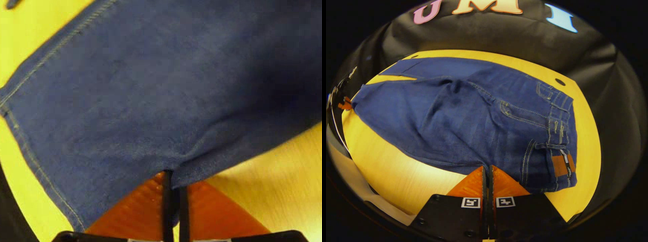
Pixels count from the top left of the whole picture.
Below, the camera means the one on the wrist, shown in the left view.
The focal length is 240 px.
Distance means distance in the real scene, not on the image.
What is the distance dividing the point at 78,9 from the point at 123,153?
134 millimetres

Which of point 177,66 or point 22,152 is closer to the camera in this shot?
point 177,66

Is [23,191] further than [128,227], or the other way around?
[23,191]

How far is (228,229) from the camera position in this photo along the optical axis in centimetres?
8.2

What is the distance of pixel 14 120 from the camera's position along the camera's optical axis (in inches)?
7.31

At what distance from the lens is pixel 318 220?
0.12 metres

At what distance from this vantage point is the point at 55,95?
168 millimetres

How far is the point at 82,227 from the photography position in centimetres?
16.5

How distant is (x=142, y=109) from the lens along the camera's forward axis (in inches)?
5.66

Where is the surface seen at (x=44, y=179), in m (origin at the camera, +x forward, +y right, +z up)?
(0.175, -0.095, -0.058)

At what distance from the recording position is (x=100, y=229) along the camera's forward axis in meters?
0.09

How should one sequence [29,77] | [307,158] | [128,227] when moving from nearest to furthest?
[128,227] < [307,158] < [29,77]

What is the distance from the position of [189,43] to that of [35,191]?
0.19 m

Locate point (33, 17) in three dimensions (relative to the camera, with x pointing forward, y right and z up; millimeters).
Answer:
(185, -126, 106)

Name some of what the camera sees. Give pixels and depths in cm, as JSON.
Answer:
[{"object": "jeans", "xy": [224, 32], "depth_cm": 12.6}]

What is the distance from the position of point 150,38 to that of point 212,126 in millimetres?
73

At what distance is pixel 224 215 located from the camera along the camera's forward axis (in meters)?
0.09
